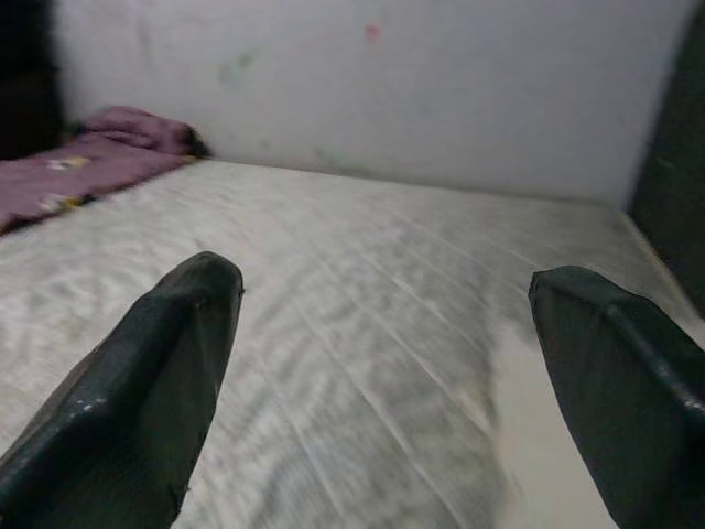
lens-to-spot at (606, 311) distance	7.5 cm
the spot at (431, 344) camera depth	62.7 cm
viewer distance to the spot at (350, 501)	41.5 cm
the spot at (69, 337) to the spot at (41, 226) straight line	47.1 cm
